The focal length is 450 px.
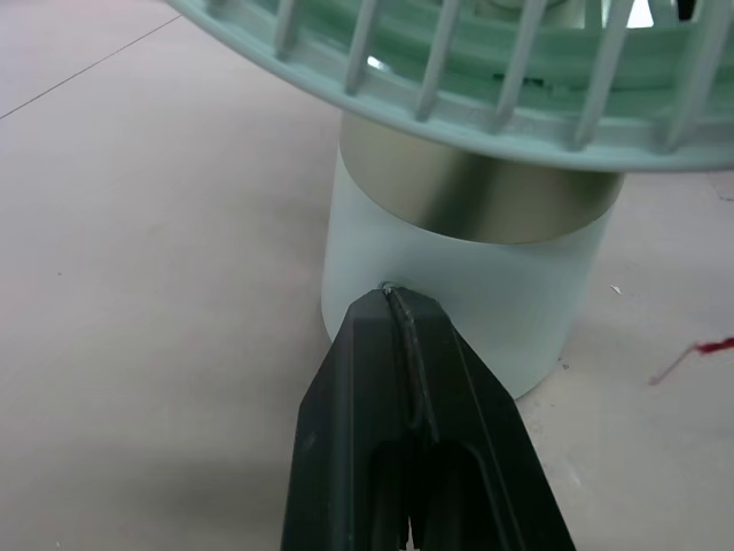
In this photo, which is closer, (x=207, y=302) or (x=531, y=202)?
(x=531, y=202)

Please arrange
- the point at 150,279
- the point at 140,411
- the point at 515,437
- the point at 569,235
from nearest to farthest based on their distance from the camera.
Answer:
1. the point at 515,437
2. the point at 569,235
3. the point at 140,411
4. the point at 150,279

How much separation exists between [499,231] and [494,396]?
3.0cm

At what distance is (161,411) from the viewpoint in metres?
0.115

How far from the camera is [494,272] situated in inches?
3.47

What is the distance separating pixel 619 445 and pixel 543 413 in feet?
0.066

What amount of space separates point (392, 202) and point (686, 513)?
0.100 meters

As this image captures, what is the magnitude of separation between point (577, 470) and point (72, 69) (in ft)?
1.063

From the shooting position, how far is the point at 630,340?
0.142 m

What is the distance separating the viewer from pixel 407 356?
7.5 centimetres

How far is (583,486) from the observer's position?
0.108 m

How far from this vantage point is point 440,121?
5.4 cm

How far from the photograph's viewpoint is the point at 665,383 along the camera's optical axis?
0.131m

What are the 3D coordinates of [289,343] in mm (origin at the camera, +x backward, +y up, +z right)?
(-134, -20, -23)

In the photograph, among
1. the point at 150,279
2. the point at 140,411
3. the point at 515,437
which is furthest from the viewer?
the point at 150,279

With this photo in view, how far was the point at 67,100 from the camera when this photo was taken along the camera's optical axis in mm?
239

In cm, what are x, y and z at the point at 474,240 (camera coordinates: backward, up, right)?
(-8.4, 0.7, 2.0)

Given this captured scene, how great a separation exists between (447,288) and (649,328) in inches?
3.69

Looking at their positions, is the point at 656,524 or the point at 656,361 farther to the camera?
the point at 656,361

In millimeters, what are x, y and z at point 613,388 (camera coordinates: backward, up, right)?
(-129, -32, 71)

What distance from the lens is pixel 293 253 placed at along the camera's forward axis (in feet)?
0.530
